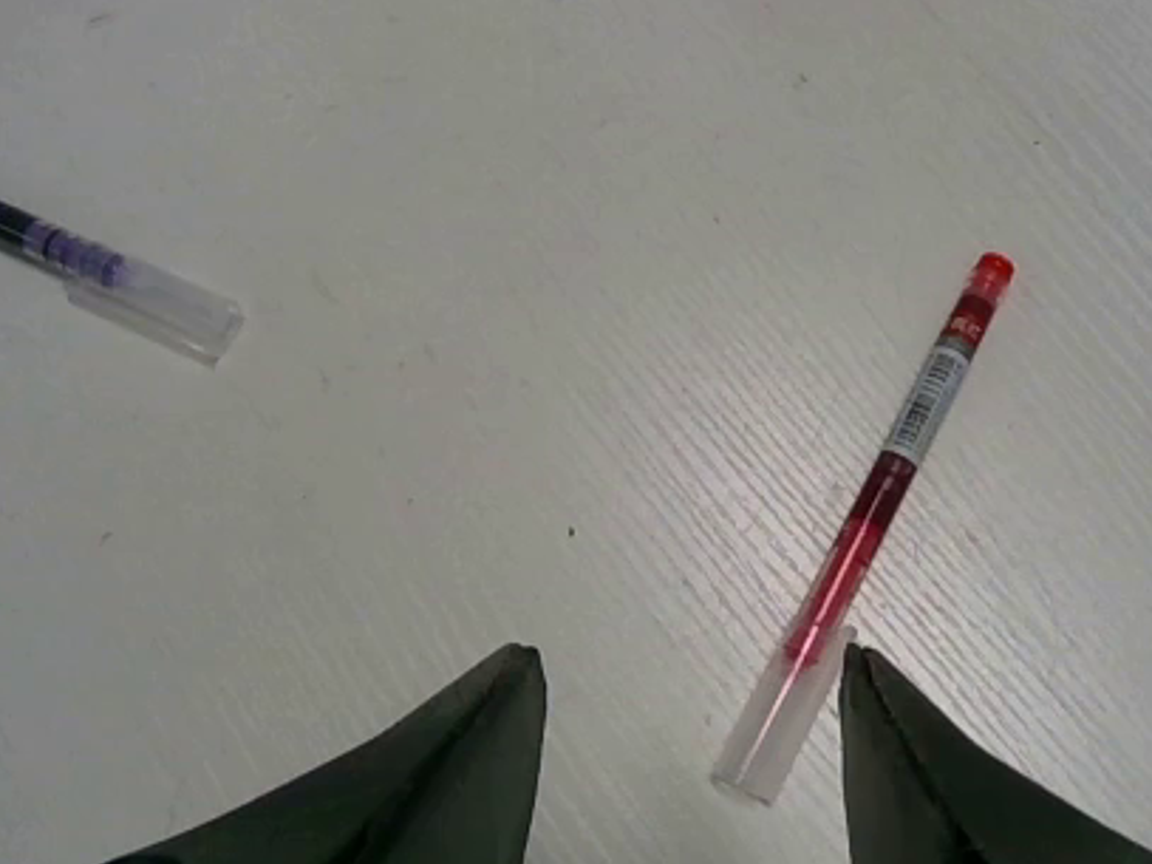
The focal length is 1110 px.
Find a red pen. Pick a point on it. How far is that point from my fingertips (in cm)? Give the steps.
Where the fingertips would meet: at (689, 676), depth ≈ 14.9 cm
Red pen: at (802, 669), depth ≈ 24.8 cm
Ahead = object depth - fingertip depth = 24.8 - 14.9 = 9.9 cm
Right of the fingertips ≈ 2.1 cm
Down from the fingertips ≈ 1.0 cm
Straight-line distance = sqrt(ahead^2 + right^2 + down^2) = sqrt(9.9^2 + 2.1^2 + 1.0^2) = 10.2 cm
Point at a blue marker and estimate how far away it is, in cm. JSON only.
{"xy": [123, 287], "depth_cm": 27.1}
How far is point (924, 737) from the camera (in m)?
0.110
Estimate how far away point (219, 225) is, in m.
0.279
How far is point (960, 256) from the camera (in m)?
0.278
